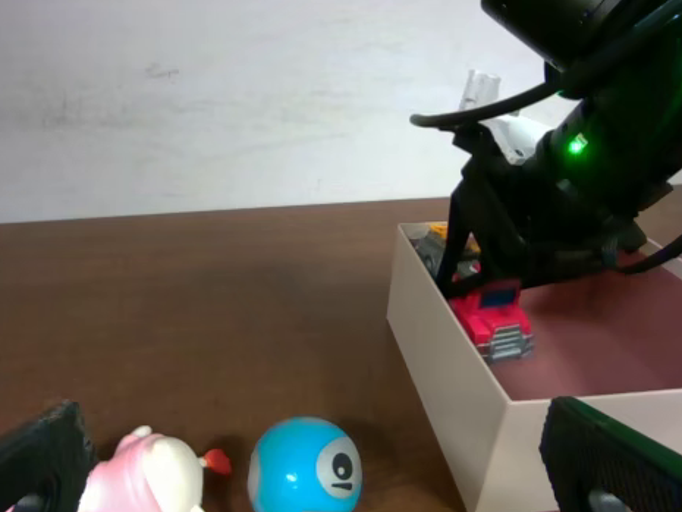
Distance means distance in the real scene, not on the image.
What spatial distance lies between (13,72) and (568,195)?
0.546 metres

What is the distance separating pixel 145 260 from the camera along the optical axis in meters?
0.492

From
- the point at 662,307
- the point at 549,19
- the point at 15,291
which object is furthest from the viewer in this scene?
the point at 15,291

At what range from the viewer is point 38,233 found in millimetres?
532

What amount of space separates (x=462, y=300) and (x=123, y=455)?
22.5 cm

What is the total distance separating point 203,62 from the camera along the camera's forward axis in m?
0.528

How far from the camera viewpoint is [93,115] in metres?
0.525

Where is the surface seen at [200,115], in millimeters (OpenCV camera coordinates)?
(-166, -166, 554)

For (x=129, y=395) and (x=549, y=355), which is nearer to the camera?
(x=129, y=395)

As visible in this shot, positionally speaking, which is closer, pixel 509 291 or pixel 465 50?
pixel 509 291

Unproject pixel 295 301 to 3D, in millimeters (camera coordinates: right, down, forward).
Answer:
(-43, 42, 441)

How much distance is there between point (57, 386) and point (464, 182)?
1.020 feet

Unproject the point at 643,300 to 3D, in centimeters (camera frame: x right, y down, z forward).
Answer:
(23.1, 3.4, 37.2)

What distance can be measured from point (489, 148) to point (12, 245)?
0.501 metres

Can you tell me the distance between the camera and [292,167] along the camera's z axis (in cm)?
61.4

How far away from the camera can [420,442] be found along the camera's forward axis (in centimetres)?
30.9

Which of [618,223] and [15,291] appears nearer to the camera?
[618,223]

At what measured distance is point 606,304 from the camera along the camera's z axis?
16.15 inches

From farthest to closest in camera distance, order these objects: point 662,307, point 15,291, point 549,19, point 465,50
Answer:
point 465,50, point 15,291, point 662,307, point 549,19

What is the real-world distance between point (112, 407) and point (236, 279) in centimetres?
18.0

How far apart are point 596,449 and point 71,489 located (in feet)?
0.309

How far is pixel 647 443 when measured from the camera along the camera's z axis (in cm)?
7.4

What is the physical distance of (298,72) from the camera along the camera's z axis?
0.559 meters
